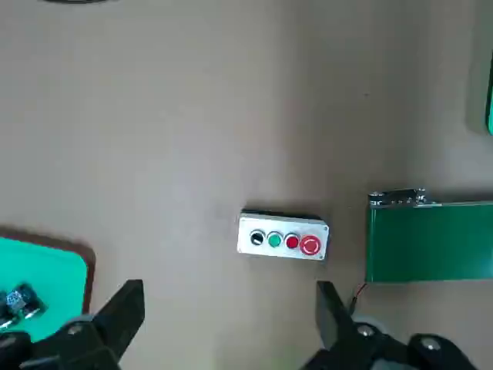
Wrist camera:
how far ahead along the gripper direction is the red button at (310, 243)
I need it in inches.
Around 15.3 inches forward.
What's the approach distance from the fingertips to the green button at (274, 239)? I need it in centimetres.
Around 39.6 centimetres forward.
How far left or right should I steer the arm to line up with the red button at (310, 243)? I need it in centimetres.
From here, 11.8 centimetres to the right.
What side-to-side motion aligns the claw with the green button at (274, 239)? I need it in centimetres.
About 5.2 centimetres to the right.
